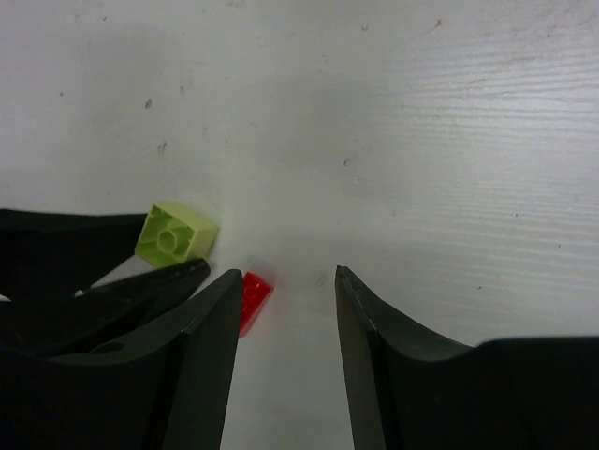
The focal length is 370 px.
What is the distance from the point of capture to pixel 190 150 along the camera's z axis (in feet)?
0.69

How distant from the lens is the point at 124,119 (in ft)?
0.73

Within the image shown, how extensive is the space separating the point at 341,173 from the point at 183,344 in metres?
0.12

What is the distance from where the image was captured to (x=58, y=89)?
239mm

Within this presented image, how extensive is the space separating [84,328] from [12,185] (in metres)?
0.20

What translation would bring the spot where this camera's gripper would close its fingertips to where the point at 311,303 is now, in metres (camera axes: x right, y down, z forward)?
(0.010, 0.020, 0.046)

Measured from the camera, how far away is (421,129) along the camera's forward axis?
170 millimetres

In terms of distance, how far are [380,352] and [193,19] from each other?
0.674 feet

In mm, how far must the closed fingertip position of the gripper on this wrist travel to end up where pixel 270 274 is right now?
53

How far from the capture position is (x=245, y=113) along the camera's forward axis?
0.648ft

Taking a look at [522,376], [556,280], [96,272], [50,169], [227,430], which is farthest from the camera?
[50,169]

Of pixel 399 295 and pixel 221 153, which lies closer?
pixel 399 295

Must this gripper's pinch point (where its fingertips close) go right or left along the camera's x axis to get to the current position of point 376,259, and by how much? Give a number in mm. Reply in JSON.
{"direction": "right", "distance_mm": 42}

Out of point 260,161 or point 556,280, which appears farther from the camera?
point 260,161

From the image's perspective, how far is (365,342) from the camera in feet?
0.27

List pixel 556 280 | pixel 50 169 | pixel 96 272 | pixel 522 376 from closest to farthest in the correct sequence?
pixel 522 376 → pixel 556 280 → pixel 96 272 → pixel 50 169

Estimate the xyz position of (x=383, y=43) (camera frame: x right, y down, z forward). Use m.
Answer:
(0.038, -0.086, 0.172)

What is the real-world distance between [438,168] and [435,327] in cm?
7.5

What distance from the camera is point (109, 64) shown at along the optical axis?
0.22 metres

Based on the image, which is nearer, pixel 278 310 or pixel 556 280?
pixel 556 280

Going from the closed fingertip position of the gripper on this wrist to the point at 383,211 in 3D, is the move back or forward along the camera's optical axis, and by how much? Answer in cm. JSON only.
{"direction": "forward", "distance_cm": 2.9}

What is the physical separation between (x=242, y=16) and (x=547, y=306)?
0.20 meters

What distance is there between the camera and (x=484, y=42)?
0.16 meters

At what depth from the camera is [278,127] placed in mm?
192

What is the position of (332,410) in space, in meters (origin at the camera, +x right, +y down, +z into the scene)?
(0.017, 0.097, 0.196)

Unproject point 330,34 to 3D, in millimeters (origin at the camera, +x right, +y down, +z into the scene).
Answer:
(14, -94, 179)

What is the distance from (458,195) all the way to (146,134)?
17.6cm
